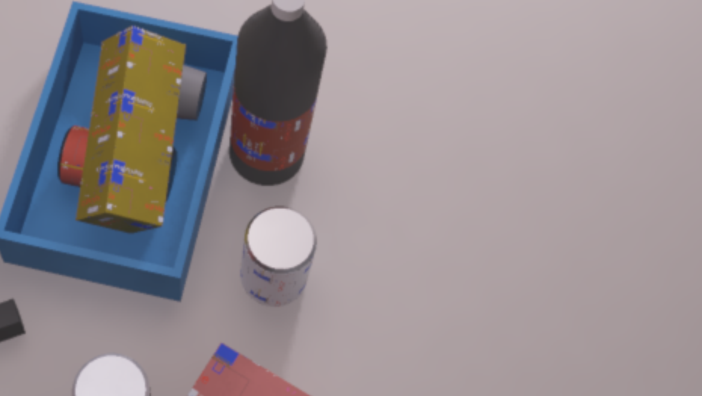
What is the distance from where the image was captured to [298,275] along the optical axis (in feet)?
3.726

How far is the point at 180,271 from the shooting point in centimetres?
113.3

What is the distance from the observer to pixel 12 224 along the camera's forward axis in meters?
1.158

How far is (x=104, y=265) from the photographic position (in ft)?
3.730

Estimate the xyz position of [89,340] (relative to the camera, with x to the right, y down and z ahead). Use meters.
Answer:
(-0.278, 0.152, 1.166)

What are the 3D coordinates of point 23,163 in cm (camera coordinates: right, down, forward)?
(-34.9, -3.6, 115.9)

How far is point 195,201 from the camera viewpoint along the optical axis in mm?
1167

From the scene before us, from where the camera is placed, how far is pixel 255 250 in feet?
3.663

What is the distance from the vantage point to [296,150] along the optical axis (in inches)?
47.68

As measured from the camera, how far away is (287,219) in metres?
1.135

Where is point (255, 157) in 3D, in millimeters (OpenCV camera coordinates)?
(-104, -44, 1209)

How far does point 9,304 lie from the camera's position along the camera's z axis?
1.129m
